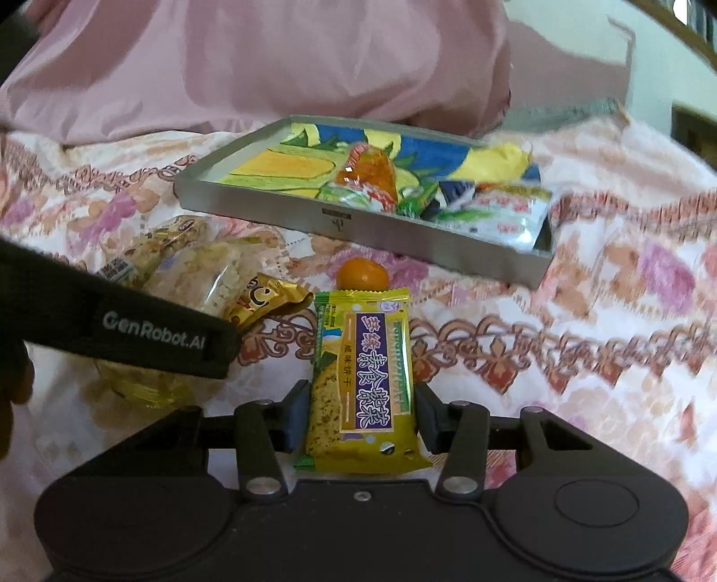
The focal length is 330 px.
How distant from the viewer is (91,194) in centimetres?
30.1

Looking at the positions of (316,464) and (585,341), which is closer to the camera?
(316,464)

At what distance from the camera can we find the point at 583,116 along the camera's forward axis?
539 millimetres

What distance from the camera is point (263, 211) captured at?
270 millimetres

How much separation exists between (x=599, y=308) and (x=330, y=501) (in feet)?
0.89

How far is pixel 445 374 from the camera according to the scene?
177mm

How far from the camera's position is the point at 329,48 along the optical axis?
0.46 metres

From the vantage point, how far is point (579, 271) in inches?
10.08

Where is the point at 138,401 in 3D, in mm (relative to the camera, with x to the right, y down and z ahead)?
(-114, 47, 138)

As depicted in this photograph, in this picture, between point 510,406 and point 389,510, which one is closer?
point 389,510

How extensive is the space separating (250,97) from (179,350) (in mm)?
630

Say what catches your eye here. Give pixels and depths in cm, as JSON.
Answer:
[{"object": "small orange sweet", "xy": [362, 273], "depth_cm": 20.9}, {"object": "gold wrapper", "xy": [269, 300], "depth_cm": 20.2}, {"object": "tray", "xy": [380, 233], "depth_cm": 24.6}]

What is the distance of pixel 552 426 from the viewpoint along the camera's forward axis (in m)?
0.08

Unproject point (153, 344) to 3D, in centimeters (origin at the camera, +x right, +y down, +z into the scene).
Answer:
(-5.3, 0.9, 7.3)

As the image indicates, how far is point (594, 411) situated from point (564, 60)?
77.8 cm

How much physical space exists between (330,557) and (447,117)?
2.093 feet

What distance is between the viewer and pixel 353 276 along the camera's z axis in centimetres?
20.9
